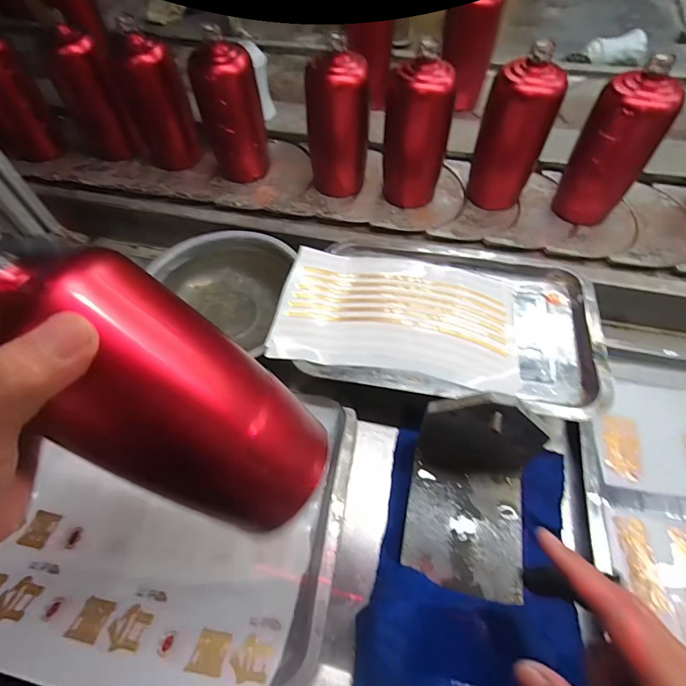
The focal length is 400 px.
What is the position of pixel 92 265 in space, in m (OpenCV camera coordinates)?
(-0.108, -0.033, 0.174)

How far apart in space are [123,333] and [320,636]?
0.898 ft

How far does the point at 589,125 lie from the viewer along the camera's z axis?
479 mm

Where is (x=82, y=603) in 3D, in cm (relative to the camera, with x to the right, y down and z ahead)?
(-21.0, 21.1, 32.6)

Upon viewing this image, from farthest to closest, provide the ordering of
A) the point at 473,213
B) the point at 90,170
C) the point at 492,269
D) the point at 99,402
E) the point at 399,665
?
the point at 90,170 > the point at 473,213 > the point at 492,269 > the point at 399,665 > the point at 99,402

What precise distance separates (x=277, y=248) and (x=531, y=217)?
0.351 metres

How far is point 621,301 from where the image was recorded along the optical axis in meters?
0.577

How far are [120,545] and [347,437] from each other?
0.224 meters

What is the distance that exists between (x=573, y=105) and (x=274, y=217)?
566mm

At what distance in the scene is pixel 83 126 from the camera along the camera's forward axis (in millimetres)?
632

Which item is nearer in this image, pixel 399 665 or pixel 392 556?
pixel 399 665

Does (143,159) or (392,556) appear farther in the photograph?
(143,159)

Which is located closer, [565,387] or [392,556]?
[392,556]

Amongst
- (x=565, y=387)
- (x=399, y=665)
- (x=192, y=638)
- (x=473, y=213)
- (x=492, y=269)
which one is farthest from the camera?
(x=473, y=213)

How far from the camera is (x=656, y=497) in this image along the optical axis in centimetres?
37.6

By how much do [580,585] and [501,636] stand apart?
117 mm

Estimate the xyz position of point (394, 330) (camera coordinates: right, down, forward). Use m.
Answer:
(0.054, -0.013, 0.428)

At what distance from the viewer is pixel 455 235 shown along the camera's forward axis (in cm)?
53.7

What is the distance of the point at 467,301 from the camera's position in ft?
1.485

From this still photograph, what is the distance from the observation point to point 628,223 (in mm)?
552

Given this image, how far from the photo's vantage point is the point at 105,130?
2.076 ft

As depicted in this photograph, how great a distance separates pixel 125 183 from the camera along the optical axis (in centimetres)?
62.0

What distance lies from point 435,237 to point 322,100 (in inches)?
8.67
